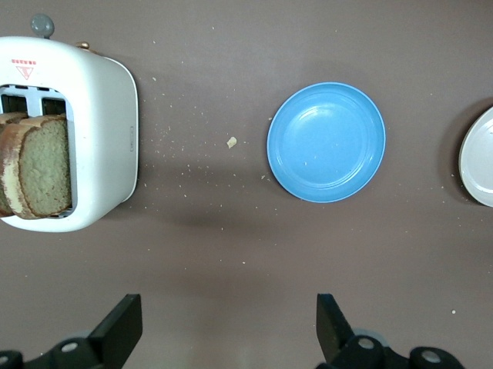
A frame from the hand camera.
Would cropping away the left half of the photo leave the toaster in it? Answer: no
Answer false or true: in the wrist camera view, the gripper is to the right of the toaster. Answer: true
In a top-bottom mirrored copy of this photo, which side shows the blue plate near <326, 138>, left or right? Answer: right
